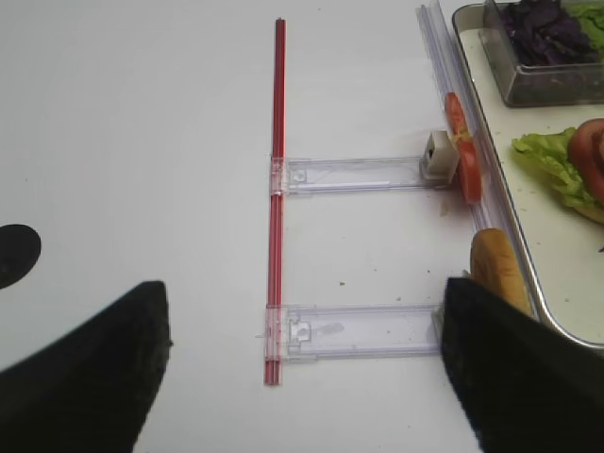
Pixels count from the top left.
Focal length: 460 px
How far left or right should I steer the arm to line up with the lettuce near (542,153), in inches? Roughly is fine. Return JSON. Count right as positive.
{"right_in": 8}

